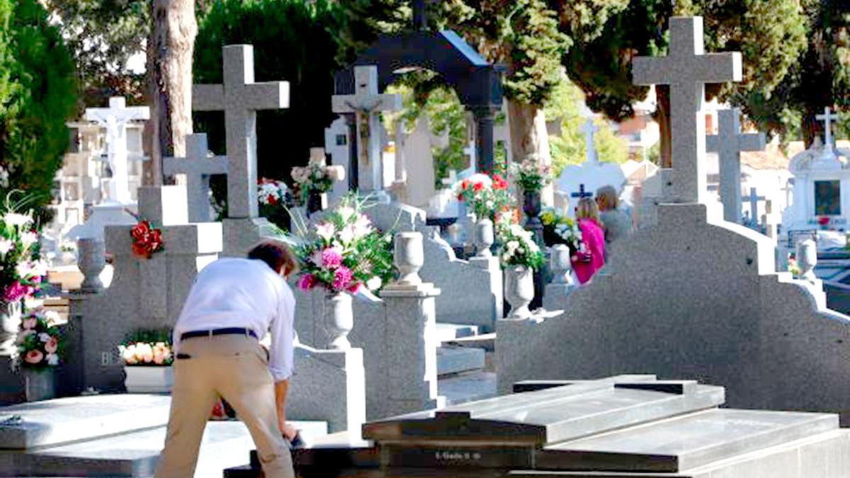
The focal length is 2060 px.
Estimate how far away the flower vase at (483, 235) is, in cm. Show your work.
Edge pixels: (484, 218), (484, 257)
Physical size ≈ 39.2 cm
Size in the image = 257 − 218 = 39 px
Distance from the camera = focal length × physical size ÷ size in the image = 2060 × 39.2 ÷ 39 = 2070.6 cm
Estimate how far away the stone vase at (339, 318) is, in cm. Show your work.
Edge pixels: (339, 293), (341, 350)
Physical size ≈ 38.9 cm
Size in the image = √((341 − 339)² + (350 − 293)²) = 57 px
Distance from the camera = focal length × physical size ÷ size in the image = 2060 × 38.9 ÷ 57 = 1405.9 cm
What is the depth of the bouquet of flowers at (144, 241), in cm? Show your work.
Edge pixels: (146, 220), (146, 258)
Physical size ≈ 28.8 cm
Size in the image = 258 − 220 = 38 px
Distance from the camera = focal length × physical size ÷ size in the image = 2060 × 28.8 ÷ 38 = 1561.3 cm
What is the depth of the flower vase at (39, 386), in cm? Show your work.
Edge pixels: (39, 368), (39, 400)
Physical size ≈ 23.8 cm
Size in the image = 400 − 368 = 32 px
Distance from the camera = focal length × physical size ÷ size in the image = 2060 × 23.8 ÷ 32 = 1532.1 cm
